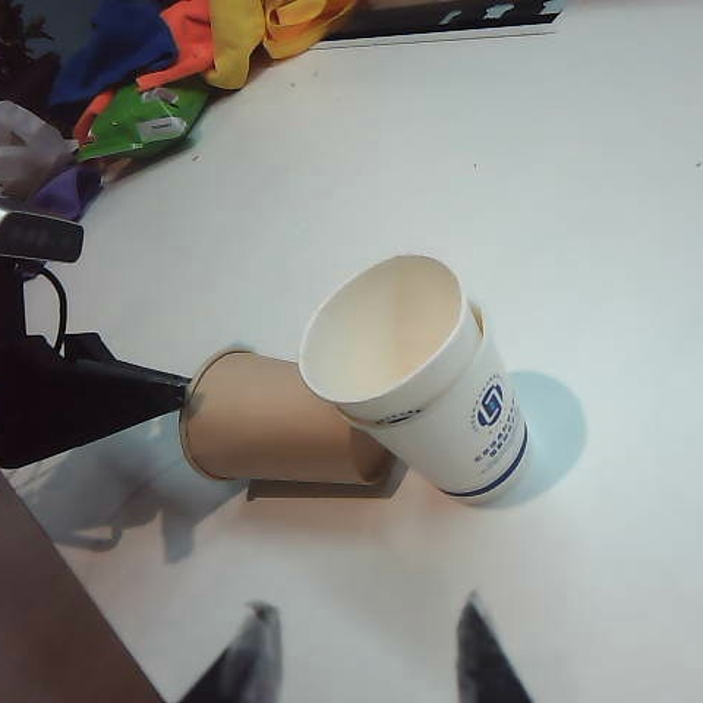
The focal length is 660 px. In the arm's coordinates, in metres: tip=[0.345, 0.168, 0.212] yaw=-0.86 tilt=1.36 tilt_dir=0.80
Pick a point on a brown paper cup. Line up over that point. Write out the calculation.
Brown paper cup: pixel (252, 423)
Where the gripper would land: below the image
Offset right in the image ≈ -0.146 m
Offset up in the image ≈ 0.168 m
Image right, in the arm's axes = (cos(yaw), sin(yaw)) = (cos(-0.86), sin(-0.86)) = (0.652, -0.758)
Image up, in the arm's axes = (-sin(yaw), cos(yaw)) = (0.758, 0.652)
Move = offset right × image right + offset up × image up = -0.146 × (0.652, -0.758) + 0.168 × (0.758, 0.652) = (0.032, 0.220) m
Target = tip + move = (0.345, 0.168) + (0.032, 0.220) = (0.377, 0.388) m
Length of the move = √(0.032² + 0.220²) = 0.222 m
Already lined up (within 0.02 m)? 0.222 ≥ 0.02, so no
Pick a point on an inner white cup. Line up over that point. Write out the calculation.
Inner white cup: pixel (394, 336)
Where the gripper would land: below the image
Offset right in the image ≈ -0.055 m
Offset up in the image ≈ 0.173 m
Image right, in the arm's axes = (cos(yaw), sin(yaw)) = (cos(-0.86), sin(-0.86)) = (0.652, -0.758)
Image up, in the arm's axes = (-sin(yaw), cos(yaw)) = (0.758, 0.652)
Move = offset right × image right + offset up × image up = -0.055 × (0.652, -0.758) + 0.173 × (0.758, 0.652) = (0.095, 0.154) m
Target = tip + move = (0.345, 0.168) + (0.095, 0.154) = (0.440, 0.322) m
Length of the move = √(0.095² + 0.154²) = 0.181 m
Already lined up (within 0.02 m)? 0.181 ≥ 0.02, so no
